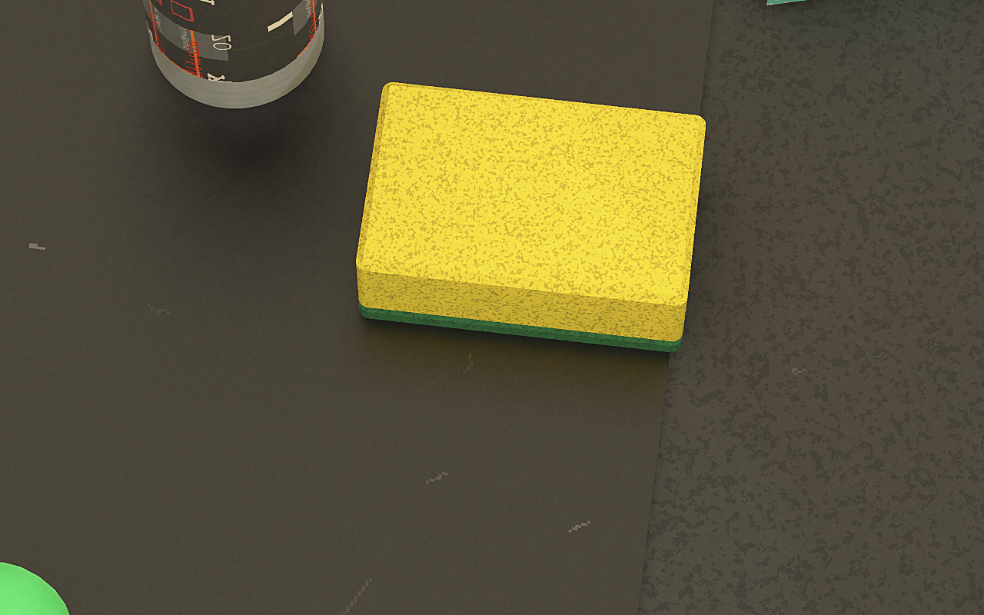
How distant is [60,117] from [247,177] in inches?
2.18

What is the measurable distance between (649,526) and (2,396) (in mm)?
175

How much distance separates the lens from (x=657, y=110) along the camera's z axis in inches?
35.99

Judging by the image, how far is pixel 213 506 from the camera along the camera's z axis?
2.833 ft

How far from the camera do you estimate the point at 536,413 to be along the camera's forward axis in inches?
34.46

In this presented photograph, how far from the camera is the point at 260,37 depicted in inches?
34.70

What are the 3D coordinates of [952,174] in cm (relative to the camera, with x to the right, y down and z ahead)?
(12.7, -3.7, 90.8)

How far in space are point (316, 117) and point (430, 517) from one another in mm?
123

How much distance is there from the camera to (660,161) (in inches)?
34.28

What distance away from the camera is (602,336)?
879 millimetres

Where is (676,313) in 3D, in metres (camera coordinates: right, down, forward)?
(0.048, 0.002, 0.860)

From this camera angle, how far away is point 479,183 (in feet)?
2.847

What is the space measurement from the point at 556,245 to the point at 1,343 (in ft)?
0.499

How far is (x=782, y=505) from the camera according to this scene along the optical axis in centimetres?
86.6

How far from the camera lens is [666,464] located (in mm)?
871

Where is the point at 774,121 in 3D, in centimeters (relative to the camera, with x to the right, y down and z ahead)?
(7.8, -5.1, 91.5)

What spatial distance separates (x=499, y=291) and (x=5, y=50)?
165 mm

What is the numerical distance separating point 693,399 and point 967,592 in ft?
0.290

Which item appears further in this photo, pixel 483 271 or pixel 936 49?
pixel 936 49
